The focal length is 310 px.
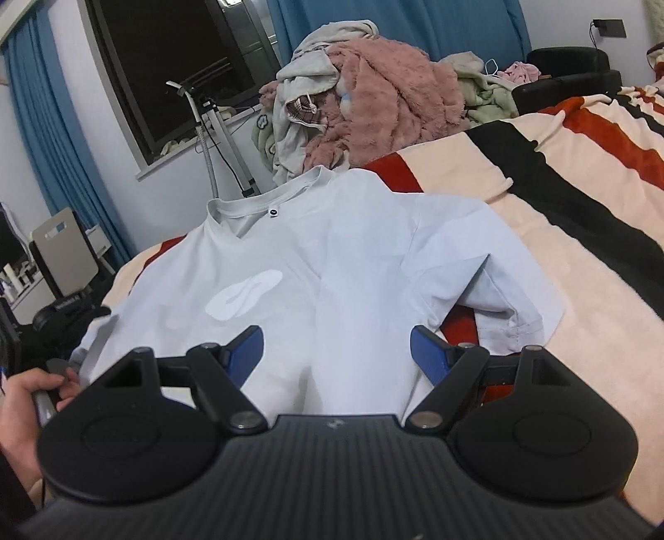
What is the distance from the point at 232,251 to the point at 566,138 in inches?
21.18

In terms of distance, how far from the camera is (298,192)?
1.546 ft

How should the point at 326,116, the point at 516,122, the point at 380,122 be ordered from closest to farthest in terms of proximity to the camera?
1. the point at 516,122
2. the point at 380,122
3. the point at 326,116

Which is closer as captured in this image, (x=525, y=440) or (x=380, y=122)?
(x=525, y=440)

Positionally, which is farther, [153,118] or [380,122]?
[153,118]

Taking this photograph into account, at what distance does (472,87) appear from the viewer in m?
0.964

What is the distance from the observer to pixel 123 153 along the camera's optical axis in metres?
1.394

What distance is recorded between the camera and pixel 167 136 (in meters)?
1.479

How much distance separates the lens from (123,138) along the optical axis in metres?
1.359

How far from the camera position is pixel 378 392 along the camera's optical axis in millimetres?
168

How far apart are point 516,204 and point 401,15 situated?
4.739 feet

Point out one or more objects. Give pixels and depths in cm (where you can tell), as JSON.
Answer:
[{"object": "garment steamer pole", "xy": [231, 151], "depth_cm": 120.5}, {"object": "striped blanket", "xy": [581, 291], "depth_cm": 19.0}, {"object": "black armchair", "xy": [569, 71]}, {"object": "pale blue T-shirt", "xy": [332, 249], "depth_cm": 32.4}]

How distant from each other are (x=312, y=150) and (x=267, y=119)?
30.7cm

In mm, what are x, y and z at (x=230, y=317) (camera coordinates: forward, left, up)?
(294, 108, -58)

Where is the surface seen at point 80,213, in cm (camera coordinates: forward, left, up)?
(135.4, 154.2, 27.4)

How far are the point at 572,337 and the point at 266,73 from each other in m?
1.744

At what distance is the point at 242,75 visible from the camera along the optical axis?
4.653 ft

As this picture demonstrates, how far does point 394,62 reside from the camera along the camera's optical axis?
87.0cm
